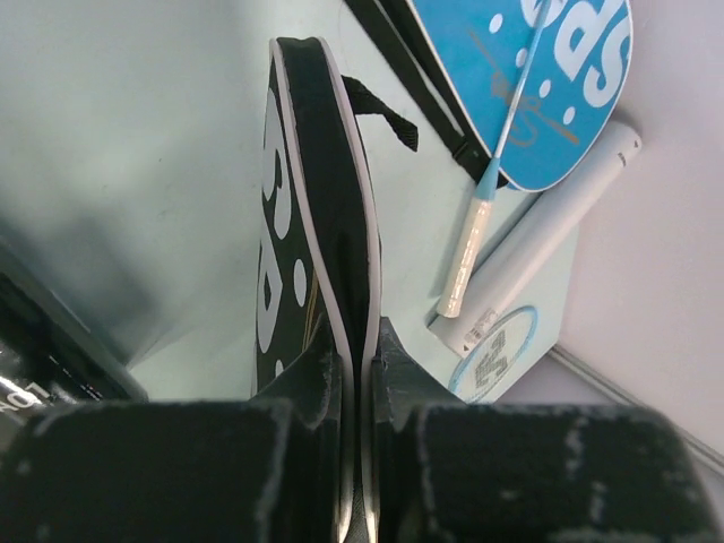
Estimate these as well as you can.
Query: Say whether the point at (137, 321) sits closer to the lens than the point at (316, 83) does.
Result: No
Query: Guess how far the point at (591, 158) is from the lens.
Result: Around 60.3 cm
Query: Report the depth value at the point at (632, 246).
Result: Around 73.0 cm
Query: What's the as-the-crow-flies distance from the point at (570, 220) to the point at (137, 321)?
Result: Around 54.2 cm
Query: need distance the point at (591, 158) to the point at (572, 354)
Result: Around 59.6 cm
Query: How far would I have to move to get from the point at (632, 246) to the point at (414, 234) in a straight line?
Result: Around 45.2 cm
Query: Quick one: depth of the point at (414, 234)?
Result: Around 50.1 cm
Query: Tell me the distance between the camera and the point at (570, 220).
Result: Around 60.6 cm
